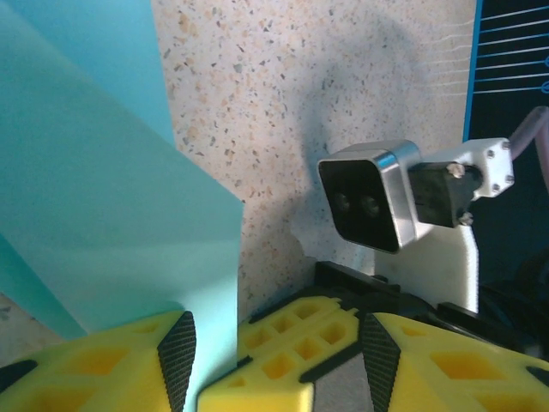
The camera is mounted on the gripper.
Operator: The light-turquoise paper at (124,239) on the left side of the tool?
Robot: Yes.
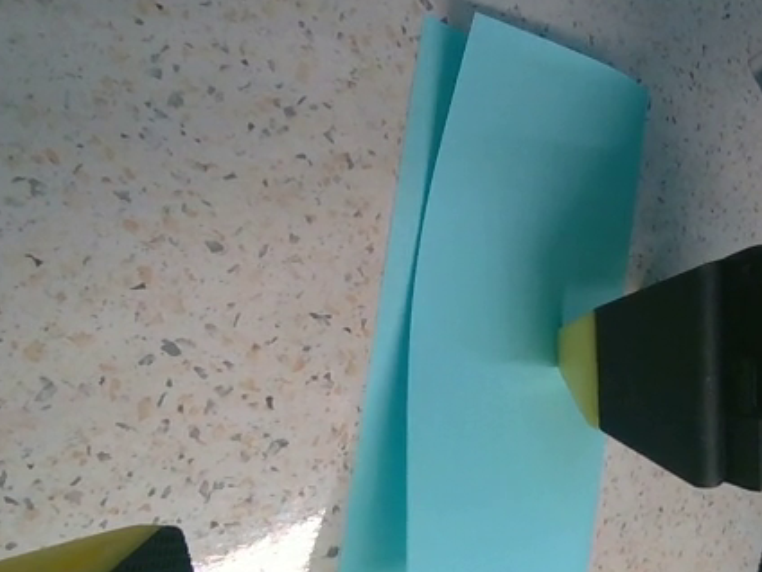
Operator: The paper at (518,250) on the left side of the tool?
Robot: No.
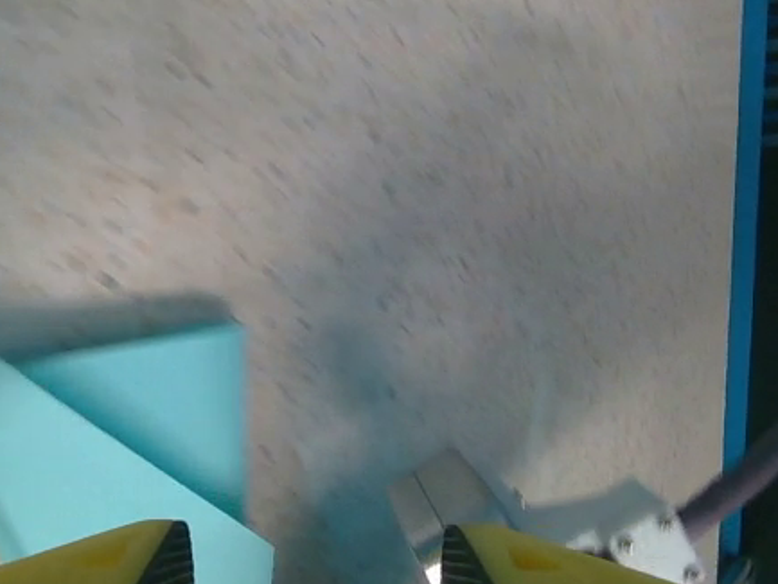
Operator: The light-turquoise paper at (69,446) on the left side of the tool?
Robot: Yes.
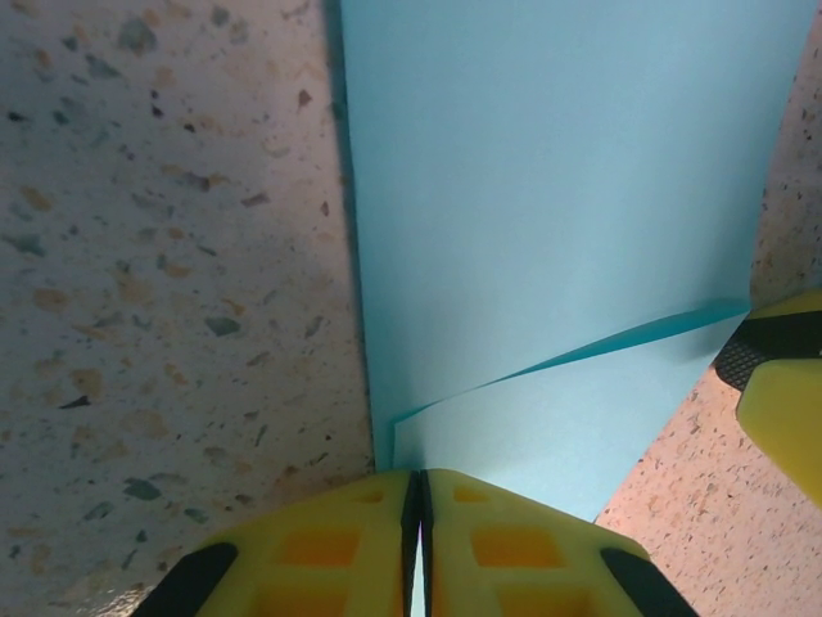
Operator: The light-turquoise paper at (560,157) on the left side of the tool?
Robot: No.
